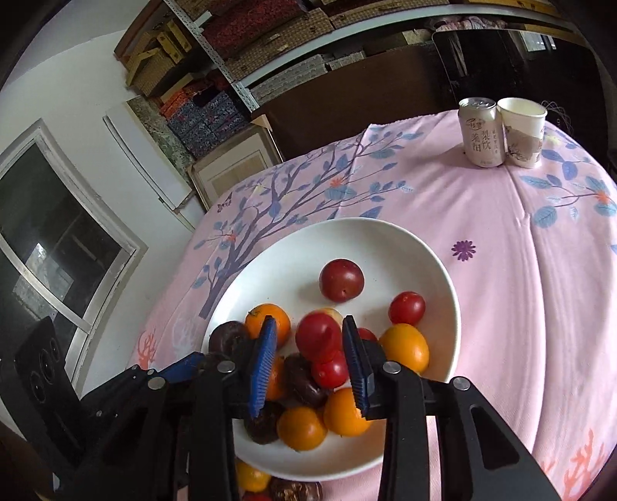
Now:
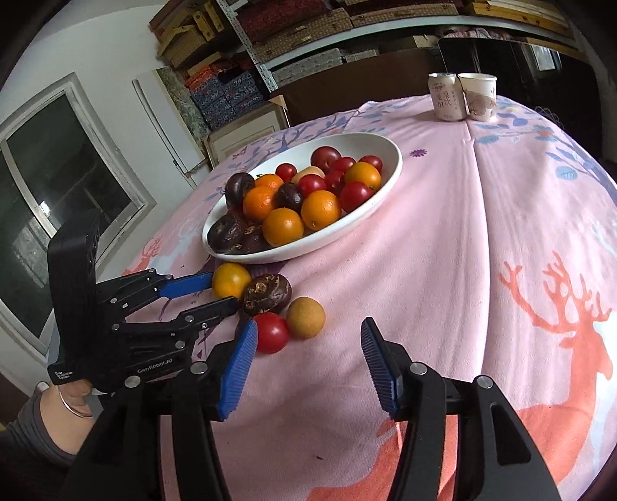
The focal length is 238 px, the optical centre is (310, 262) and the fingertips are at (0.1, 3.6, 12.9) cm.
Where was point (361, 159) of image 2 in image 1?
[396, 304]
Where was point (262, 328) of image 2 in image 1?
out of view
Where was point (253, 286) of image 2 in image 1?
[281, 491]
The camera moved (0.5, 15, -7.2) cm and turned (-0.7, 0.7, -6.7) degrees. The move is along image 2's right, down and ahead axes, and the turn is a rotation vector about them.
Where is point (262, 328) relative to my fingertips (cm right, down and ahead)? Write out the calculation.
In image 1: out of view, so can't triangulate
Depth ≈ 15.1 cm
Right of the camera ≈ -3.2 cm
Down from the camera ≈ 4.4 cm
From the fingertips = (right, down, depth) − fingertips = (-3.2, 4.4, 15.1) − (0.1, 3.6, 12.9) = (-3.3, 0.8, 2.2) cm
Between the fingers? no
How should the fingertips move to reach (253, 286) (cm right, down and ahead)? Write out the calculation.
In image 1: (281, 491)
Lens distortion: too large to triangulate
Depth ≈ 19.1 cm
Right of the camera = (x − centre x) × depth / focal length = (253 − 310) × 19.1 / 238 = -4.6 cm
Down from the camera = (y − centre y) × depth / focal length = (286 − 262) × 19.1 / 238 = 1.9 cm
From the fingertips = (right, down, depth) − fingertips = (-4.6, 1.9, 19.1) − (0.1, 3.6, 12.9) = (-4.7, -1.7, 6.2) cm
Between the fingers? no
